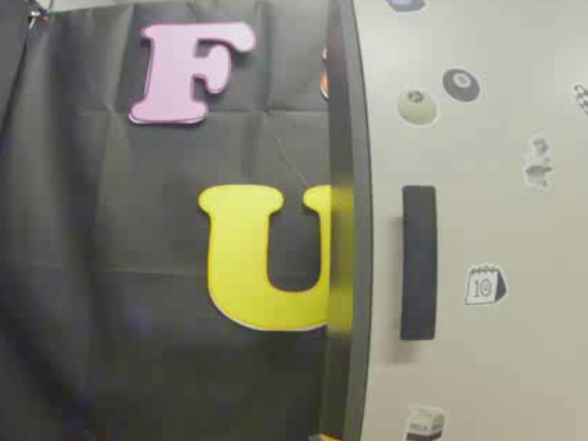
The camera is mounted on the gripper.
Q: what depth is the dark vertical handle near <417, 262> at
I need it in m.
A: In camera coordinates, the dark vertical handle near <417, 262> has a depth of 0.36 metres.
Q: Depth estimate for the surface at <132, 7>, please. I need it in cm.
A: The camera sees the surface at <132, 7> at a depth of 104 centimetres.
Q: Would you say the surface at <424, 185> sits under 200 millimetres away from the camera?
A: no
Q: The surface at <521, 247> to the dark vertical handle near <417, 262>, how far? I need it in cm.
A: The actual distance between the surface at <521, 247> and the dark vertical handle near <417, 262> is close to 10 centimetres.
